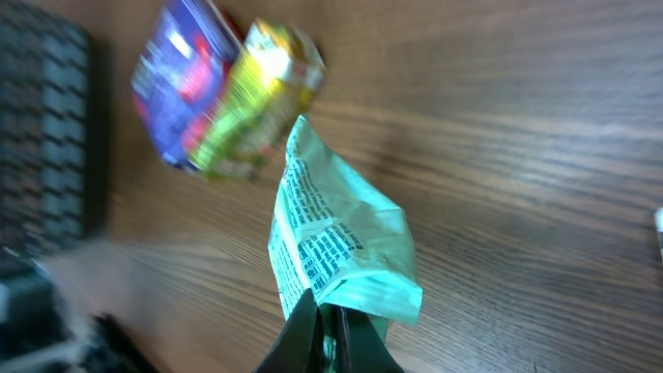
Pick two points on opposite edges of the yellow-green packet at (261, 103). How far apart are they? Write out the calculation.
Physical size ≈ 13.5 cm
Endpoints: (227, 176), (297, 30)
Size in pixels = √((297 − 227)² + (176 − 30)²) = 162 px
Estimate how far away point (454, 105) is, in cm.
21.2
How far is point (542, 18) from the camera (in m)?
0.183
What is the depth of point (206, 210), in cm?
37.6
